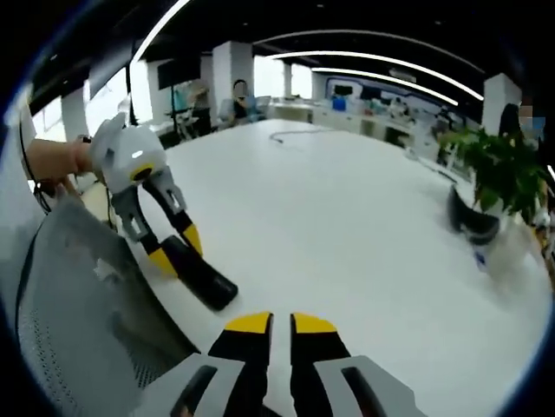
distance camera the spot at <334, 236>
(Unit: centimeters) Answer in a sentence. Seen from the camera, the spot at <334, 236> lies at a depth of 27.6cm.
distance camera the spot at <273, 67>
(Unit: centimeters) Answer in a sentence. Seen from the camera, the spot at <273, 67> lies at a depth of 361.2cm.
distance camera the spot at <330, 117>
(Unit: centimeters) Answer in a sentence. Seen from the camera, the spot at <330, 117> lies at a depth of 230.6cm.
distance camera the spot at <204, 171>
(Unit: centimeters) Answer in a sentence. Seen from the camera, the spot at <204, 171> lies at a depth of 47.3cm.
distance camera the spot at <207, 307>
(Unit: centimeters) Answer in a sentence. Seen from the camera, the spot at <207, 307> lies at a depth of 18.6cm.
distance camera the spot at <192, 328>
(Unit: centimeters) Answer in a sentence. Seen from the camera, the spot at <192, 328> lies at a depth of 16.3cm.
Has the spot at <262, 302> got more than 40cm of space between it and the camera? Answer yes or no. no
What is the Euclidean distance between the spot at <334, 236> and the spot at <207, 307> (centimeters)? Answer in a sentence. The spot at <334, 236> and the spot at <207, 307> sit about 20.6cm from each other.
